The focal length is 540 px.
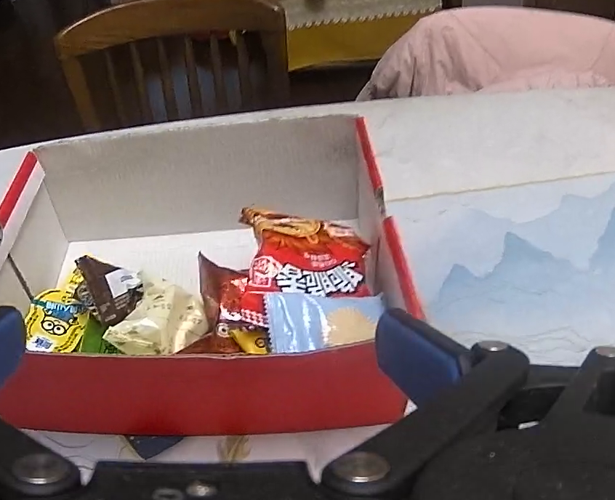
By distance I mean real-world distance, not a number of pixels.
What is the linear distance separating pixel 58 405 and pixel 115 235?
8.20 inches

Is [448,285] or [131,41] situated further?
[131,41]

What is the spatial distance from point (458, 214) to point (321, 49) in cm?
166.8

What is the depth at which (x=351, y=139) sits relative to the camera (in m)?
0.434

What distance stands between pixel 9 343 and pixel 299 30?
6.545ft

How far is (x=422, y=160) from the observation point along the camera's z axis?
55.5cm

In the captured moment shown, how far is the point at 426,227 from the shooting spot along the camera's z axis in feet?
1.585

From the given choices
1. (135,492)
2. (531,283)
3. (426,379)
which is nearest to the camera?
(135,492)

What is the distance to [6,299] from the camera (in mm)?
353

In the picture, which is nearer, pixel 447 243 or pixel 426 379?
pixel 426 379

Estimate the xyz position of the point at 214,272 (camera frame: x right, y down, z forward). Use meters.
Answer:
(-0.063, 0.016, 0.369)

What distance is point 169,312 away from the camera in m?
0.360

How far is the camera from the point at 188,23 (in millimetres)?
944

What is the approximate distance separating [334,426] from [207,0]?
0.837 m

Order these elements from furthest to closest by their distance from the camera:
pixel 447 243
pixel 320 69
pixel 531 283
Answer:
pixel 320 69
pixel 447 243
pixel 531 283

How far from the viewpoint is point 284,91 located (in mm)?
1023

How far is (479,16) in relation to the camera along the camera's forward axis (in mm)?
774

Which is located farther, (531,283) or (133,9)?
(133,9)

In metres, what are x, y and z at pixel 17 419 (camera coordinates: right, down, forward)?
(-0.197, 0.127, 0.330)

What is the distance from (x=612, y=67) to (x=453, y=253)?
19.81 inches

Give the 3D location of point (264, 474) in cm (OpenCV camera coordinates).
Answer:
(-0.4, 2.7, 6.0)

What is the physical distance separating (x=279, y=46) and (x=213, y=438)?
79.0cm

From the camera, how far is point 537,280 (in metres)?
0.431
